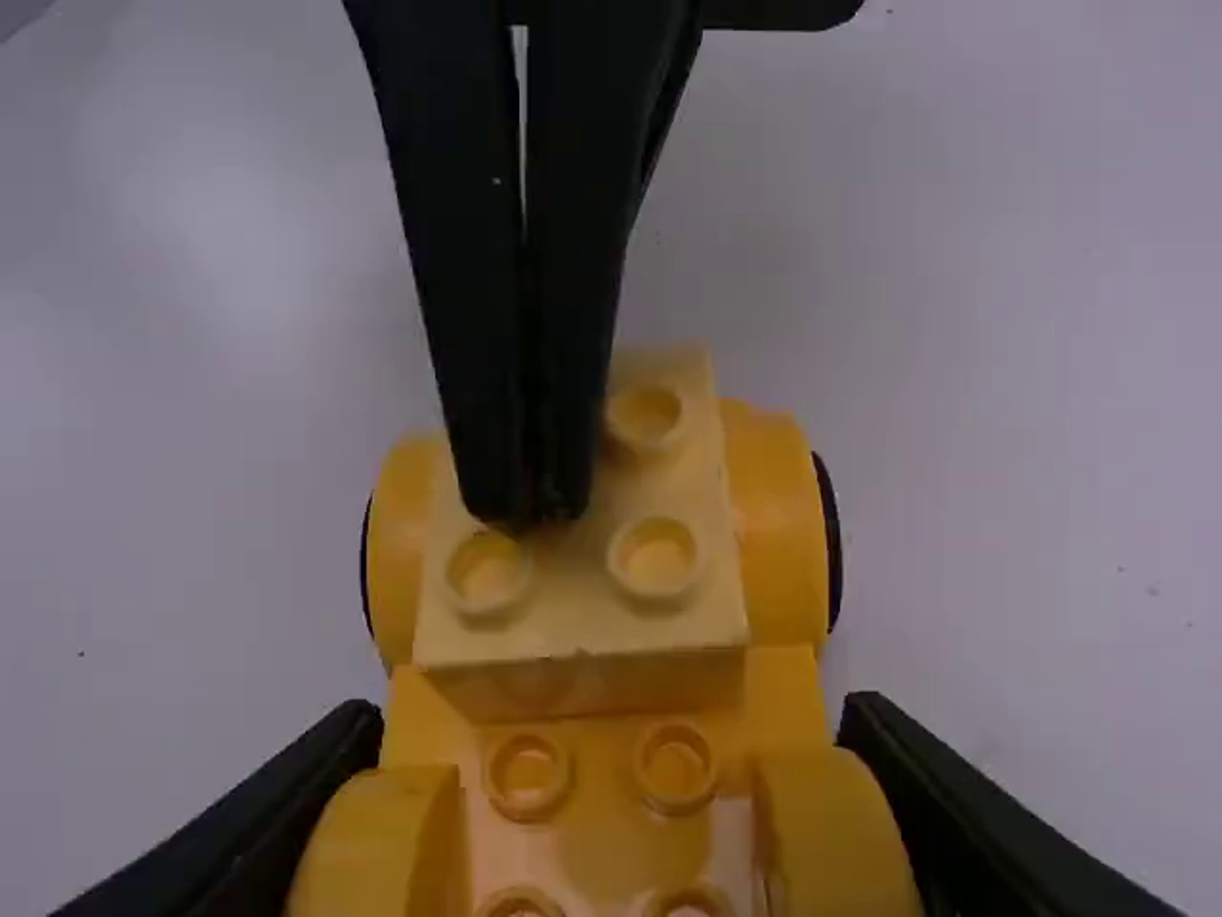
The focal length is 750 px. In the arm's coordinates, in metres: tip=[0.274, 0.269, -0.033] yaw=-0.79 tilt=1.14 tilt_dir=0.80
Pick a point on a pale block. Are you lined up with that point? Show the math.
Pale block: pixel (573, 608)
Going straight down, the gripper lands at: (618, 742)
Gap right in the picture ≈ -0.003 m
Gap up in the picture ≈ 0.003 m
Picture right, in the arm's axes = (cos(yaw), sin(yaw)) = (cos(-0.79), sin(-0.79)) = (0.704, -0.710)
Picture up, in the arm's axes = (-sin(yaw), cos(yaw)) = (0.710, 0.704)
Move = gap right × picture right + gap up × picture up = -0.003 × (0.704, -0.710) + 0.003 × (0.710, 0.704) = (0.000, 0.004) m
Goal = tip + move = (0.274, 0.269) + (0.000, 0.004) = (0.274, 0.273) m
Distance to move = √(0.000² + 0.004²) = 0.004 m
Lined up (within 0.02 m)? 0.004 < 0.02, so yes
